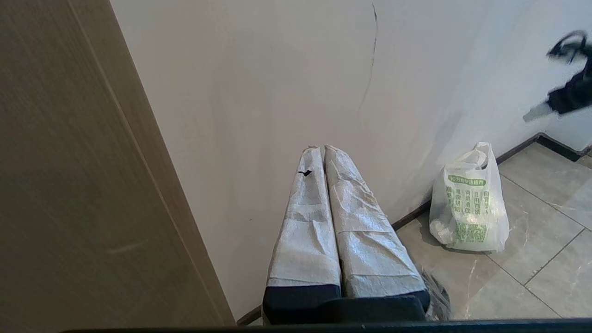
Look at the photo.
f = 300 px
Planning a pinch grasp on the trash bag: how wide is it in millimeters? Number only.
221
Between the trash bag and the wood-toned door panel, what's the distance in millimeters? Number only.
1057
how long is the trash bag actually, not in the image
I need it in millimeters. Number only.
331
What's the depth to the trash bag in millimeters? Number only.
971
